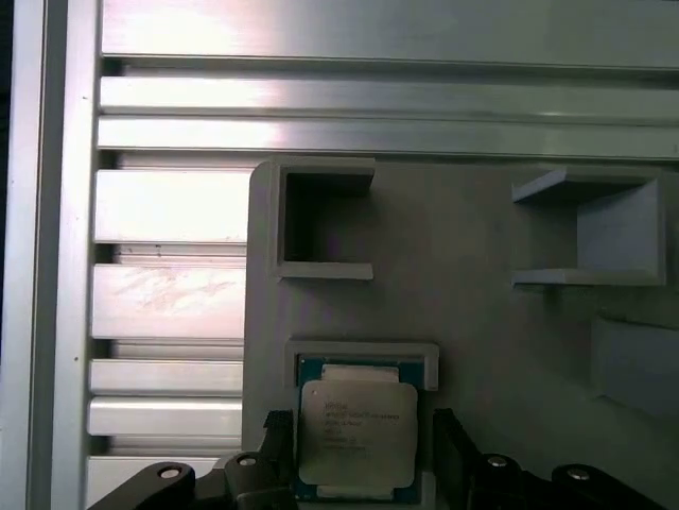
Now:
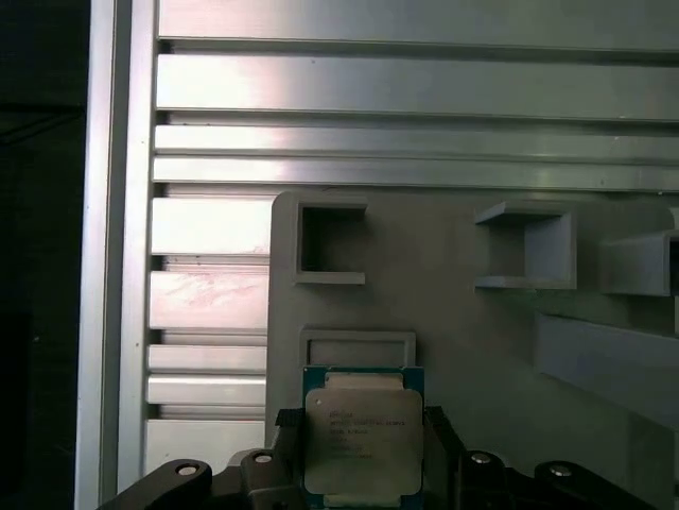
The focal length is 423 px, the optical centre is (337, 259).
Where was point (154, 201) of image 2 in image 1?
[99, 174]
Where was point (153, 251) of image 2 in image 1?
[97, 238]
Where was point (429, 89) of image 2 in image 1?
[452, 32]
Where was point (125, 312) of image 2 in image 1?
[61, 317]
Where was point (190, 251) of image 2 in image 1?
[147, 238]
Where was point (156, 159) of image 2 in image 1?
[102, 121]
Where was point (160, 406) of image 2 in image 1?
[106, 439]
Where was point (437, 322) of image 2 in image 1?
[465, 330]
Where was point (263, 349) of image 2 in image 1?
[239, 364]
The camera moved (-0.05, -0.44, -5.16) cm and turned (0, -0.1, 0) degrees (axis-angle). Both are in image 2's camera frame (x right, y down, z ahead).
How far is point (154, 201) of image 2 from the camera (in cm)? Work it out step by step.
In image 1: (99, 174)
Lens distortion: small
Without the rotation = (99, 174) rotated by (0, 0.1, 0) degrees = (100, 174)
Disparity in x = 100 − 154 = -54 px
Pixels from centre = 100 − 337 = -237 px
Depth = (focal length × move right − pixels from centre × move ahead) / disparity = (423 × (-0.05) − (-237) × (-5.16)) / (-54) = (-21.15 − 1222.92) / (-54) = -1244.07 / (-54) = 23.0 cm
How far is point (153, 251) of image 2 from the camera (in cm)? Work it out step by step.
In image 1: (97, 238)
Lens distortion: small
Without the rotation = (97, 238) rotated by (0, 0.1, 0) degrees = (98, 238)
Disparity in x = 98 − 153 = -55 px
Pixels from centre = 98 − 337 = -239 px
Depth = (focal length × move right − pixels from centre × move ahead) / disparity = (423 × (-0.05) − (-239) × (-5.16)) / (-55) = (-21.15 − 1233.24) / (-55) = -1254.39 / (-55) = 22.8 cm
